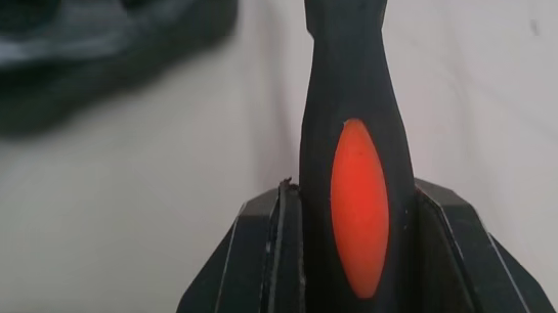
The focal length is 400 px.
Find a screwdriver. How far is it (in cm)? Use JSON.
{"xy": [362, 296], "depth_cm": 7.4}
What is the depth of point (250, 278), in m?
0.061
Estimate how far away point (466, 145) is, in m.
0.194
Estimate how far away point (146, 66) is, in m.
0.196
